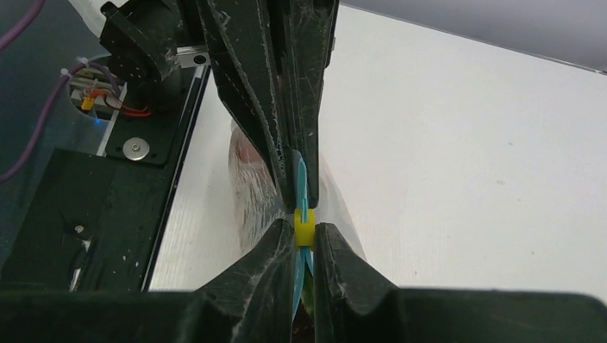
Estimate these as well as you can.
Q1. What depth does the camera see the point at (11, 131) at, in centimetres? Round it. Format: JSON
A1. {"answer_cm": 43}

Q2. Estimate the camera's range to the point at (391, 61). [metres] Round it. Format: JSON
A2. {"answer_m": 0.58}

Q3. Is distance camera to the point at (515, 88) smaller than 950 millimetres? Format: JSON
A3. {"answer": true}

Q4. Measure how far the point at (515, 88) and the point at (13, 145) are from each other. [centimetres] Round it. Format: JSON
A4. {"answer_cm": 71}

